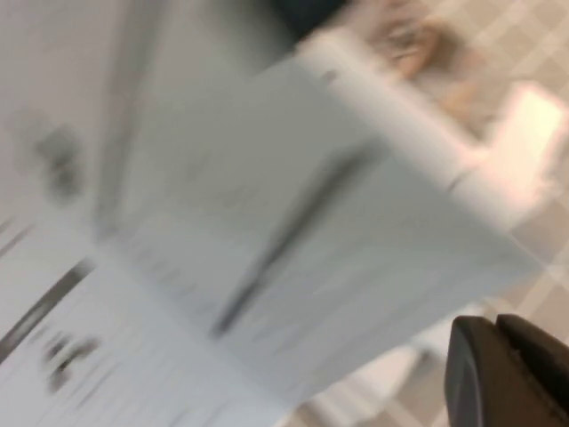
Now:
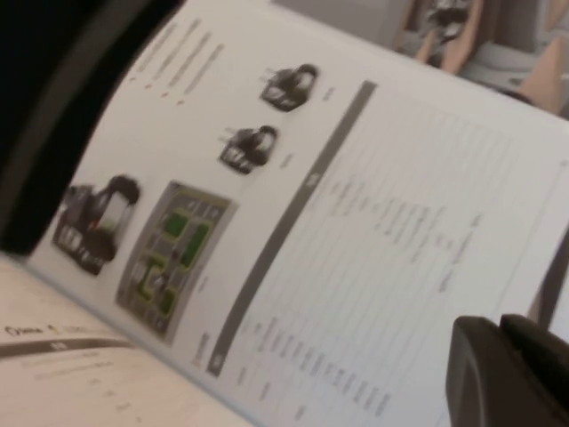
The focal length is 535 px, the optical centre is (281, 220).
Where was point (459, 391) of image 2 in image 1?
on the gripper
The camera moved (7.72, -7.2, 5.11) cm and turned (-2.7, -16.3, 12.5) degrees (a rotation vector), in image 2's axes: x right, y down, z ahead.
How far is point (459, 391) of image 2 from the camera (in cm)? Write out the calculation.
Match in image 1: it moves with the camera, so can't triangulate
Estimated depth ≈ 10.5 cm
